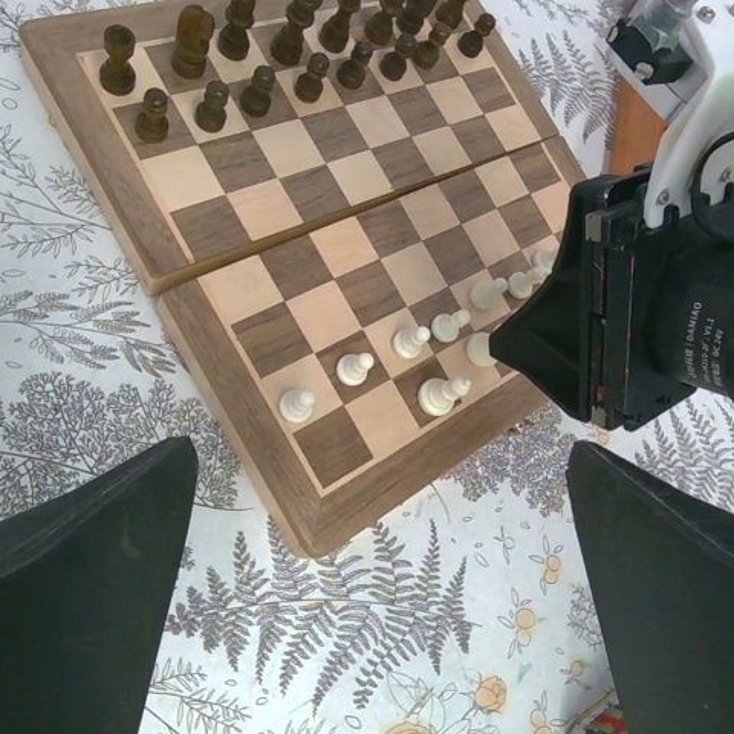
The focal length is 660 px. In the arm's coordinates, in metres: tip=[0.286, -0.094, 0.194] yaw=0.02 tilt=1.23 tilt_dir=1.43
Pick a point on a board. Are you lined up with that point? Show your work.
Board: at (312, 302)
Spot straight below the gripper: (231, 527)
Gap right in the image ≈ 0.027 m
Gap up in the image ≈ 0.110 m
Image right, in the arm's axes = (cos(yaw), sin(yaw)) = (cos(0.02), sin(0.02)) = (1.000, 0.020)
Image up, in the arm's axes = (-sin(yaw), cos(yaw)) = (-0.020, 1.000)
Move = gap right * image right + gap up * image up = 0.027 * (1.000, 0.020) + 0.110 * (-0.020, 1.000) = (0.025, 0.111) m
Goal = tip + move = (0.286, -0.094) + (0.025, 0.111) = (0.311, 0.017) m
Length of the move = sqrt(0.025^2 + 0.111^2) = 0.114 m
Lined up (within 0.02 m)? 0.114 >= 0.02, so no
